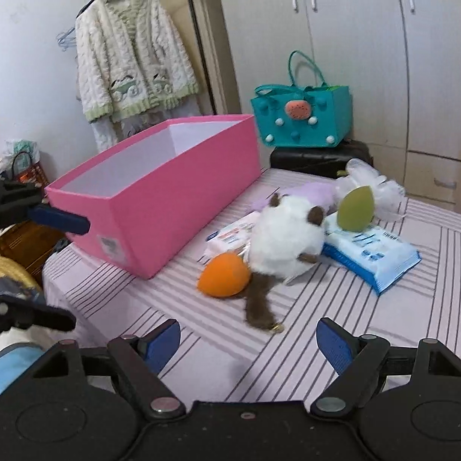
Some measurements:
Of the orange sponge at pixel (226,275) and the knitted cream cardigan, the shallower in depth is the orange sponge.
The orange sponge at pixel (226,275) measures 0.04 m across.
A straight line from the knitted cream cardigan at pixel (128,77) to the green sponge at pixel (355,209) would be 1.15 m long.
The vector from the teal bag at pixel (292,116) to the black suitcase at pixel (322,162) has a length of 0.18 m.
Checking the green sponge at pixel (355,209) against the black suitcase, the farther from the camera turns out to be the black suitcase.
